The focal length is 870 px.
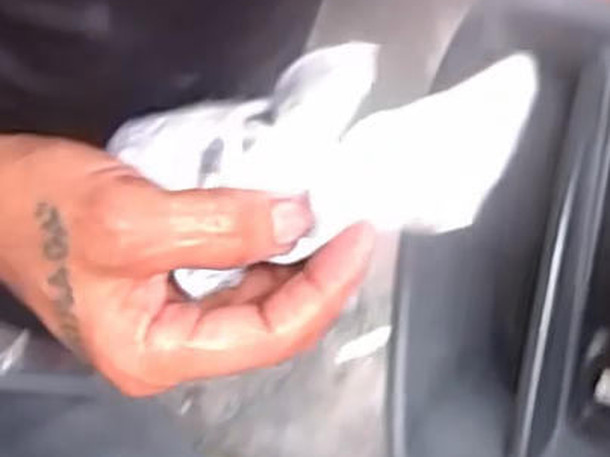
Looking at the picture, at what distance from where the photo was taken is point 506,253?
48.3 centimetres

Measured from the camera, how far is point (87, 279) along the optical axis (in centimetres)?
25.9

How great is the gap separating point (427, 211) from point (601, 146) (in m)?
0.15

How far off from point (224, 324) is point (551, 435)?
0.756 ft

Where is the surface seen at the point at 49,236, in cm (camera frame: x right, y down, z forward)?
(-7.8, 0.2, 25.9)

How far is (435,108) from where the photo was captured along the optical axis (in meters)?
0.33

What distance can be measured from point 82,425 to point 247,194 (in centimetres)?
28.9

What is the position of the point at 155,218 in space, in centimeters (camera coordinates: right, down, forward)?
(-4.5, -0.3, 25.9)

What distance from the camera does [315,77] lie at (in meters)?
0.33

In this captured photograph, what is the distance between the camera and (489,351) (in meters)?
0.47

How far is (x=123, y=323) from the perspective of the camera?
26.7cm

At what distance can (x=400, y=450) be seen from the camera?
1.426 feet

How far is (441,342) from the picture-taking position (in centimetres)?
45.7

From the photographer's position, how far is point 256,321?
27.1cm

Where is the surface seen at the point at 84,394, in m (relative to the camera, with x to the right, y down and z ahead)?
(-0.134, 0.100, 0.510)
